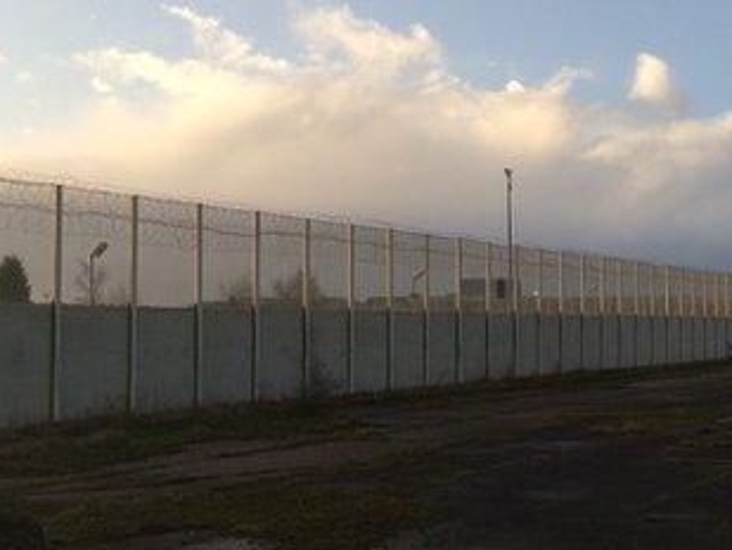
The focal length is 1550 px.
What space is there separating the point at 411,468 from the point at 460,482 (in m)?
1.72

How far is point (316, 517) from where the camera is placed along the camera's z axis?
1288 centimetres

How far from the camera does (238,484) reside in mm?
15915

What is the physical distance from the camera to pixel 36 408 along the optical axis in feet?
80.2

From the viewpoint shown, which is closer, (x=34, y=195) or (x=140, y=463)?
(x=140, y=463)

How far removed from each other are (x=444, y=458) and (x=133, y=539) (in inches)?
293

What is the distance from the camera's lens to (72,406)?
25283mm

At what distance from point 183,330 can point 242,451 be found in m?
8.42

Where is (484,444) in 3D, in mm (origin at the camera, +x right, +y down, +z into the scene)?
(1604, 2295, 20893)

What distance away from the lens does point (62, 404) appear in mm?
25055

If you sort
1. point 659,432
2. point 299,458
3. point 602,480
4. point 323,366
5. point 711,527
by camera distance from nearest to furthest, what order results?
1. point 711,527
2. point 602,480
3. point 299,458
4. point 659,432
5. point 323,366

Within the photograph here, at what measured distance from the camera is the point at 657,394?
35449mm

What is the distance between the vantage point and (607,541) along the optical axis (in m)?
11.5

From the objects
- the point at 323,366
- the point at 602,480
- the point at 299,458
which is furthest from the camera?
the point at 323,366

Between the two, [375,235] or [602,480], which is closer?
[602,480]

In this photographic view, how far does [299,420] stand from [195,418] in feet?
5.71

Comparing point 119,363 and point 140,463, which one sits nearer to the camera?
point 140,463

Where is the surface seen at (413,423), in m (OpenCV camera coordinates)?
(0.79, 2.46, 25.74)

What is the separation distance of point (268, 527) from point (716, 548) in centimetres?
355

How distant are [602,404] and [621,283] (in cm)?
2662

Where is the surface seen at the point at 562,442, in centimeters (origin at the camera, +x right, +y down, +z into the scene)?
(269, 229, 2106)

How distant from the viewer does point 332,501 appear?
1414cm

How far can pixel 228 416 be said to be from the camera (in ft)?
87.5
